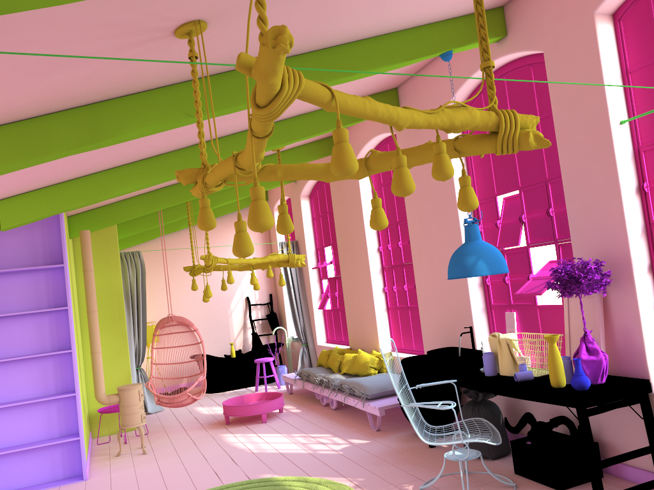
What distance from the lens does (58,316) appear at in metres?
6.35

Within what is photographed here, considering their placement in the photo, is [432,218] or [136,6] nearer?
[136,6]

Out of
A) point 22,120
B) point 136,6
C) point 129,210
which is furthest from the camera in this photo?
point 129,210

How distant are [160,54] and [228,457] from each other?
4541 mm

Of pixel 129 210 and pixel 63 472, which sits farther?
pixel 129 210

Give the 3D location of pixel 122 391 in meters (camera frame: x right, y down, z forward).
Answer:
(-2.51, 1.72, 6.94)

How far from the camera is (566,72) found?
15.1 ft

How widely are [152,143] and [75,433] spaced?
3.39m

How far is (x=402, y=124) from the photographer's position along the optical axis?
7.66 ft

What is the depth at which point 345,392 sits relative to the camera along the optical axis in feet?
24.2

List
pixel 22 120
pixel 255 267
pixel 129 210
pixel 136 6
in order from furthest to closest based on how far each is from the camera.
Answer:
1. pixel 255 267
2. pixel 129 210
3. pixel 22 120
4. pixel 136 6

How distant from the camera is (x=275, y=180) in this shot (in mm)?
3171

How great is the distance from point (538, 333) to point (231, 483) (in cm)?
324

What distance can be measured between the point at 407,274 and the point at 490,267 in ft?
9.97

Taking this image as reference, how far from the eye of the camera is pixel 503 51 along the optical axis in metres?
5.26

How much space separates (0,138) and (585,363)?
4288 millimetres

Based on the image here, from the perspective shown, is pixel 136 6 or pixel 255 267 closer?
pixel 136 6

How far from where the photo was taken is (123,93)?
384 centimetres

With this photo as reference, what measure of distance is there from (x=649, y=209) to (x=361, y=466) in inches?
134

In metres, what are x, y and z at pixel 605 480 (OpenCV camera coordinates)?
(2.17, 1.79, 4.42)

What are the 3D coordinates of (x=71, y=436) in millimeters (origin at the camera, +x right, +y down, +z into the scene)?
(-2787, 2025, 6187)

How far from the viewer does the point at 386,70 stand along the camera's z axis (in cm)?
480

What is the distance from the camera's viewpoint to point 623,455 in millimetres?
3946
